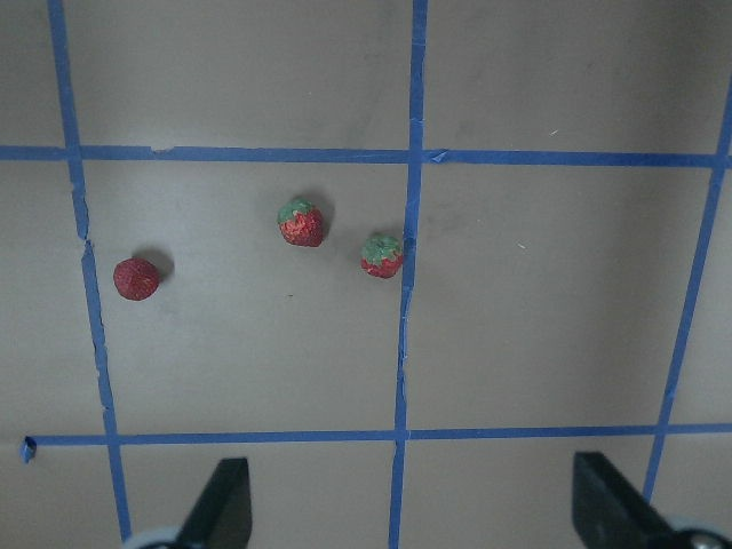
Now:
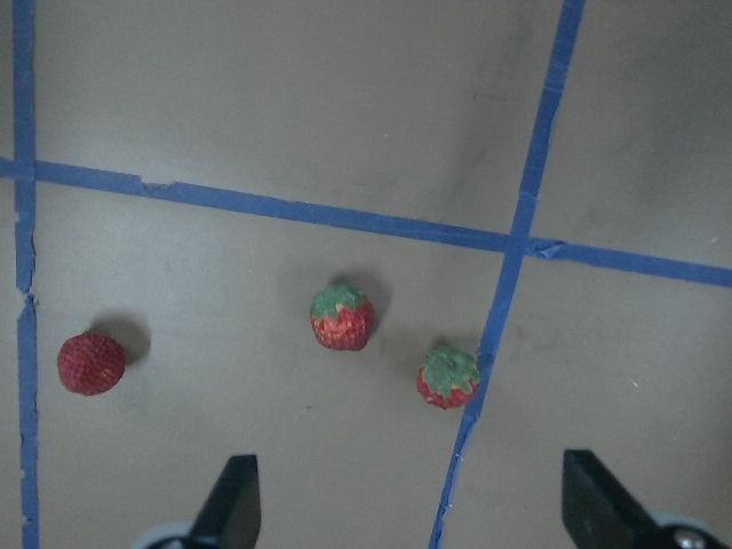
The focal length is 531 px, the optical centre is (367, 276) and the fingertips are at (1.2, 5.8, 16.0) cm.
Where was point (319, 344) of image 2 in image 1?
[287, 243]
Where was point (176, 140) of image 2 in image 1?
[171, 117]
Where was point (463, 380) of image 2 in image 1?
[389, 252]
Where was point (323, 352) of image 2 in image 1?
[294, 254]
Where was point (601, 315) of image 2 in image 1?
[485, 198]
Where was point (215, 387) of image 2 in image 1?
[223, 289]
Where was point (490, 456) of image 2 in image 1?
[428, 316]
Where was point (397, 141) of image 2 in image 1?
[319, 96]
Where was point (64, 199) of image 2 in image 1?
[102, 170]
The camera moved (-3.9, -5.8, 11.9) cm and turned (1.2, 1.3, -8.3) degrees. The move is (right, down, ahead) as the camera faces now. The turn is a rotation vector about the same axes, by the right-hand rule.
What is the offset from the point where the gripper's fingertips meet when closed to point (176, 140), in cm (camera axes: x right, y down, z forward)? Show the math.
Same point in image 1: (171, 117)
Lens distortion: small
Without the rotation = (171, 117) rotated by (-1.2, -1.3, 8.3) degrees = (183, 100)
Shift in y = 100 - 140 = -40 px
Pixels from centre = 100 - 276 = -176 px
Depth = (focal length · move down - pixels from centre · move ahead) / shift = (531 · (-5.8) - (-176) · 11.9) / (-40) = (-3079.8 - (-2094.4)) / (-40) = -985.4 / (-40) = 24.6 cm
Right of the camera = (x - centre x) · depth / focal length = (176 - 367) · 24.6 / 531 = -8.8 cm
Down from the camera = (y - centre y) · depth / focal length = (140 - 276) · 24.6 / 531 = -6.3 cm
Offset = (right, down, depth) - fingertips = (-8.8, -6.3, 24.6) - (1.2, 5.8, 16.0) = (-10.0, -12.1, 8.6) cm
Between the fingers? no
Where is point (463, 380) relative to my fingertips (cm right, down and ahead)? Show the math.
Same point in image 1: (389, 252)
Lens distortion: small
Without the rotation = (389, 252) rotated by (-1.2, -1.3, 8.3) degrees = (379, 266)
Shift in y = 266 - 380 = -114 px
Pixels from centre = 266 - 276 = -10 px
Depth = (focal length · move down - pixels from centre · move ahead) / shift = (531 · (-5.8) - (-10) · 11.9) / (-114) = (-3079.8 - (-119)) / (-114) = -2960.8 / (-114) = 26.0 cm
Right of the camera = (x - centre x) · depth / focal length = (463 - 367) · 26.0 / 531 = 4.7 cm
Down from the camera = (y - centre y) · depth / focal length = (380 - 276) · 26.0 / 531 = 5.1 cm
Offset = (right, down, depth) - fingertips = (4.7, 5.1, 26.0) - (1.2, 5.8, 16.0) = (3.5, -0.7, 10.0) cm
Between the fingers? no
